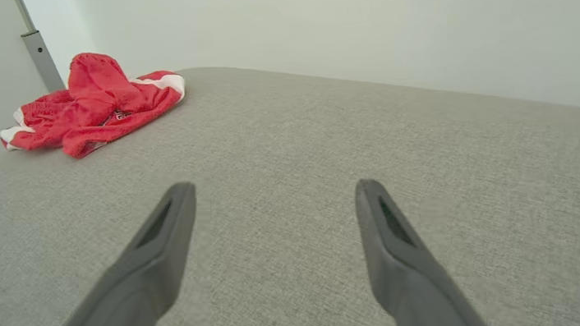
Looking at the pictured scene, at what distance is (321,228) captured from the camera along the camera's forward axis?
24.3 cm

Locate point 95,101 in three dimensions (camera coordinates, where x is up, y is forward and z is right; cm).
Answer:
(6.4, 42.0, -20.1)

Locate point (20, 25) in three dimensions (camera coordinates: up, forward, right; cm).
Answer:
(33.6, 98.2, -65.7)

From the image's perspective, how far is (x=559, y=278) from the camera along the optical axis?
187 mm

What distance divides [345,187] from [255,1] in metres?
0.531

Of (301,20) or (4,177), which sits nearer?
(4,177)

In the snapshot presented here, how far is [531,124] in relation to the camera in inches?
12.23

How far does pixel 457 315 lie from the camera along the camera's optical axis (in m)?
0.069

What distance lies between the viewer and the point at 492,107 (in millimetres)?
347

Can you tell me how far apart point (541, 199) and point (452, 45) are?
14.37 inches

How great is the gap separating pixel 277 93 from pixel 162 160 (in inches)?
6.20

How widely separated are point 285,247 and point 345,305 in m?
0.054

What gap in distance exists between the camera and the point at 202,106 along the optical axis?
447mm

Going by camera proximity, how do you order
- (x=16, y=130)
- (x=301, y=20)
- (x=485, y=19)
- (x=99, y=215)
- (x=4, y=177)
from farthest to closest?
(x=301, y=20), (x=485, y=19), (x=16, y=130), (x=4, y=177), (x=99, y=215)

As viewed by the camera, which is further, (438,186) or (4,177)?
(4,177)

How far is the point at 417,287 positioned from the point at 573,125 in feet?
0.976

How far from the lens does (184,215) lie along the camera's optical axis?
0.099 meters

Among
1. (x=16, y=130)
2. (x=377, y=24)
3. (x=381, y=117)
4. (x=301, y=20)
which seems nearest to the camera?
(x=381, y=117)

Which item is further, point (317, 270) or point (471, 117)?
point (471, 117)

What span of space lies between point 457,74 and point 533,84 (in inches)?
3.76

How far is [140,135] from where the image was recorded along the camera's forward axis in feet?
1.336

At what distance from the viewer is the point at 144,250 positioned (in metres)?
0.085

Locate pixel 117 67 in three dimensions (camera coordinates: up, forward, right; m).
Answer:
(0.120, 0.512, -0.218)
